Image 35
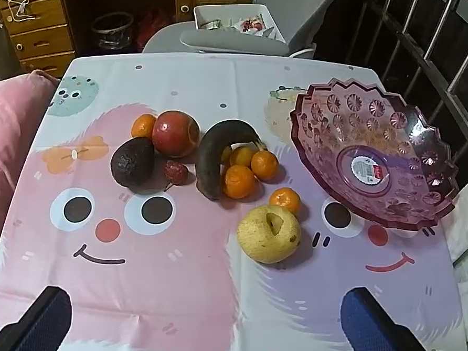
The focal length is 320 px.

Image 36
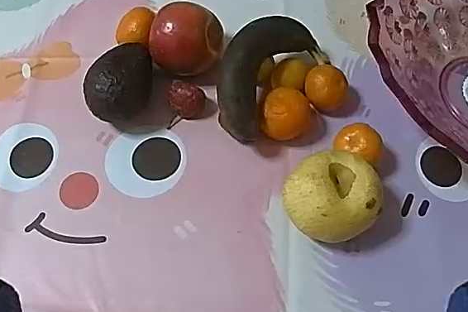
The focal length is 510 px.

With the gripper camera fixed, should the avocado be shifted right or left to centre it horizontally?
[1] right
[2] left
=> 1
